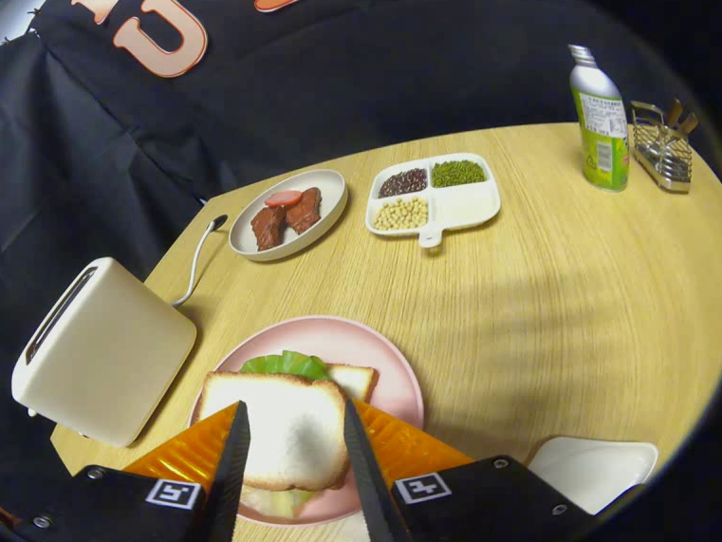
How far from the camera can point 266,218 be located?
0.460 meters

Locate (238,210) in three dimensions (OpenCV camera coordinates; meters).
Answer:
(-0.263, -0.156, 0.635)

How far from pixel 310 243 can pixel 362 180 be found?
168mm

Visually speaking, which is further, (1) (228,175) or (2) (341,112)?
(1) (228,175)

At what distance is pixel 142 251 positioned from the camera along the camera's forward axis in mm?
949

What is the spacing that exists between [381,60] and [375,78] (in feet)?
0.175

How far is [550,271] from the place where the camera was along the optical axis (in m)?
0.250

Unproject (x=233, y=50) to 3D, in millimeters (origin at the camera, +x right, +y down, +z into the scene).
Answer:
(-261, -618, 523)

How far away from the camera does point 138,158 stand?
0.857 metres

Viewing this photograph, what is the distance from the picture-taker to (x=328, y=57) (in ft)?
1.677

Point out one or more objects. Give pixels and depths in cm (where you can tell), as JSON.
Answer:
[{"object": "pink plate", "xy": [385, 363], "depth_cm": 23.2}, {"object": "leafy greens", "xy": [286, 364], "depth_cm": 24.0}, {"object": "toaster", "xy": [105, 352], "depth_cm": 22.8}, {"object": "white tray", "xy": [593, 470]}]

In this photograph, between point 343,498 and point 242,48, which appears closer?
point 343,498

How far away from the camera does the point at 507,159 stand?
38.8 cm

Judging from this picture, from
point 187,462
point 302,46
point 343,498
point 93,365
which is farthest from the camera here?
point 302,46

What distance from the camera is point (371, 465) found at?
84 mm

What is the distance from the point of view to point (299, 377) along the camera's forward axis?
0.671ft

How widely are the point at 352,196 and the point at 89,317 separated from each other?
0.400 meters

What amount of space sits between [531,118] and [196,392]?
0.765m
